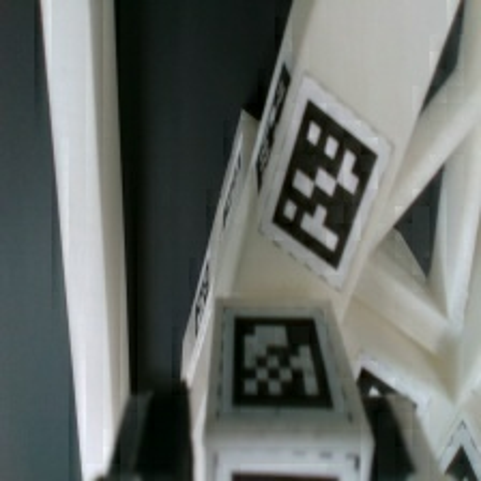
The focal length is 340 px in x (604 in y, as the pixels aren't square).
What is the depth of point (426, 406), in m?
0.100
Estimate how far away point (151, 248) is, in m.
0.201
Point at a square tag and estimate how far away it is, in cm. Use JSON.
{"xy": [331, 164], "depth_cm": 8.3}
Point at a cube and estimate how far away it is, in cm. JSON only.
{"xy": [284, 402], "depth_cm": 6.1}
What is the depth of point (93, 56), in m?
0.153
